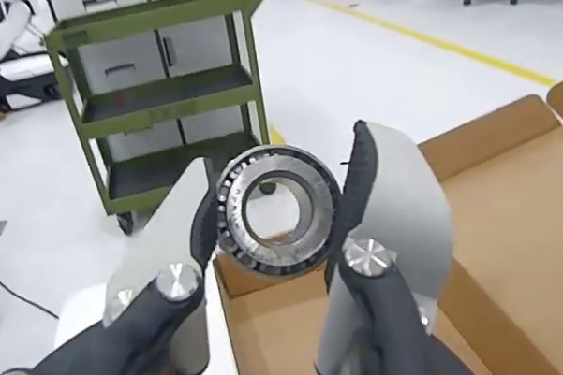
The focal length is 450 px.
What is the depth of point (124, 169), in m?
1.886
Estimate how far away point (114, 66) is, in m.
1.736
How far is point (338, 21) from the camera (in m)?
3.895
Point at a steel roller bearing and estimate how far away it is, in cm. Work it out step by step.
Location: (282, 256)
Edges: (262, 274), (287, 147)
Apparent size = sqrt((287 - 262)^2 + (274 - 147)^2) = 129 px
Physical size: about 3.6 cm
Distance = focal length * physical size / apparent size = 450 * 3.6 / 129 = 12.6 cm
